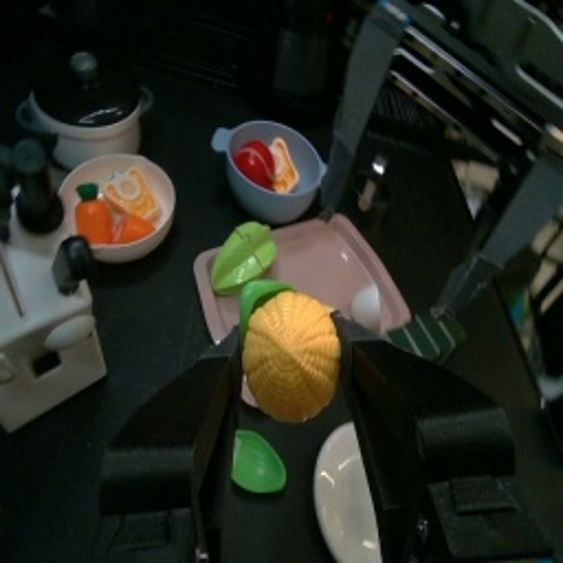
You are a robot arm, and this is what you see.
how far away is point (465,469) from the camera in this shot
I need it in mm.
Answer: 72 mm
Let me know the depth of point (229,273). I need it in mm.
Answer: 344 mm
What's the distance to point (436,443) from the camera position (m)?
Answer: 0.072 m
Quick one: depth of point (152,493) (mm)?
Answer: 69 mm
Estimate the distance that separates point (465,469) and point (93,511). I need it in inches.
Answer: 10.2 in
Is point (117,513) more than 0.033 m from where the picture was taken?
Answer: yes
